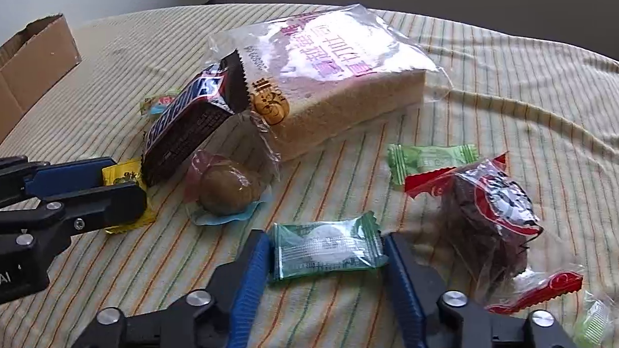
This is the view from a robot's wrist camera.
camera depth of the green wrapped candy located at (325, 252) - 116 millimetres
the green wrapped candy located at (325, 252) end-to-end length - 42 millimetres
farther of the light green candy located at (430, 157) and the red-wrapped dark cake - The light green candy
